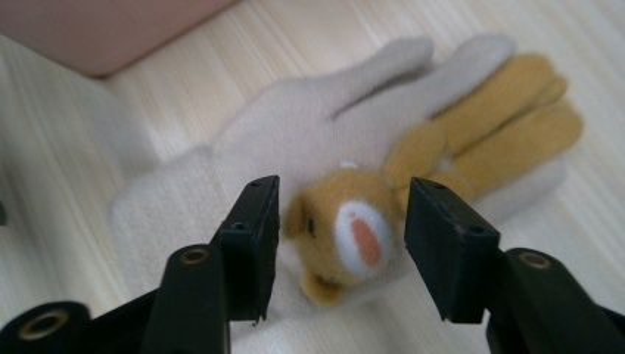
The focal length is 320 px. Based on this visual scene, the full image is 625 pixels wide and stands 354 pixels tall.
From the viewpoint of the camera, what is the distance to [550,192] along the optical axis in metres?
0.15

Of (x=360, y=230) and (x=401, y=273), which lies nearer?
(x=360, y=230)

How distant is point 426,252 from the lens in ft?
0.29

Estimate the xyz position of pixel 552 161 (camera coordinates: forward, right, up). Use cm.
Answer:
(14.8, 11.2, 0.8)

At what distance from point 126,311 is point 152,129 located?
5.20 inches

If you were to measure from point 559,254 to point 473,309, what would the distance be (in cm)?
10.6

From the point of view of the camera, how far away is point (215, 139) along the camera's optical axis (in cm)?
16.4

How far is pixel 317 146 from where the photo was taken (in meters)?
0.15

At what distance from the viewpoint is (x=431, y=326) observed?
145 millimetres

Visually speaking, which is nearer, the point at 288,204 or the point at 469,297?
the point at 469,297

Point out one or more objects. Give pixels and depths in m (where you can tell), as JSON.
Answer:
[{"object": "cream knitted glove", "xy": [243, 161], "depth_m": 0.154}, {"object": "yellow glove", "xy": [442, 177]}]

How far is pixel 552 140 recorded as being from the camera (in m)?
0.14

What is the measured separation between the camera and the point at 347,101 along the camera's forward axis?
5.97 inches

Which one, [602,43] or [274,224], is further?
[602,43]

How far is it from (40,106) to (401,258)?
0.21 meters

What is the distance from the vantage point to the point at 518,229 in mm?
149

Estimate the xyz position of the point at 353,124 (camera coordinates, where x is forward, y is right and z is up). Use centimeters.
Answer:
(14.8, 1.9, 2.5)

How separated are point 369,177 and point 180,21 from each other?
126 millimetres
